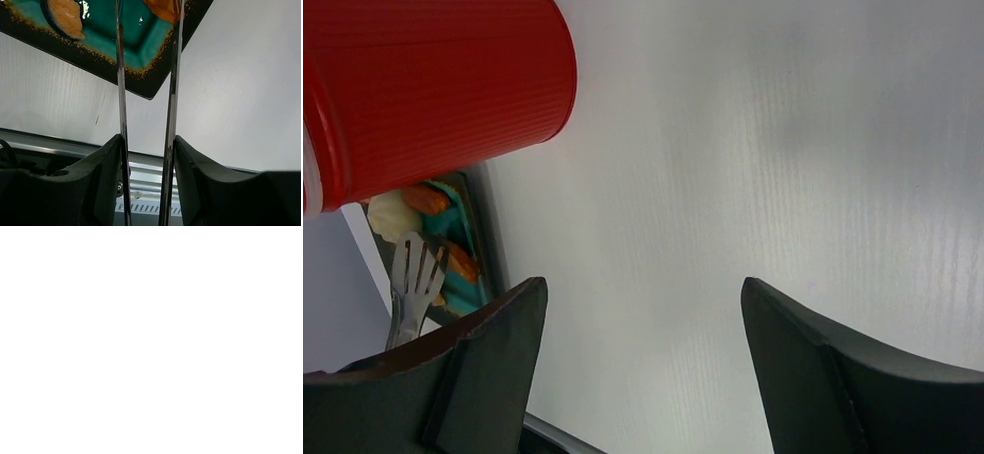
- What is the distance between the camera and the food near (66, 16)? Give it in millimetres.
- Roughly 186mm.
- Figure out whether the food near (66, 16) lies left or right of the hand.
- Hmm, left.
- In order to align with the tray near (136, 47), should the arm translate left or right?
- I'm going with left.
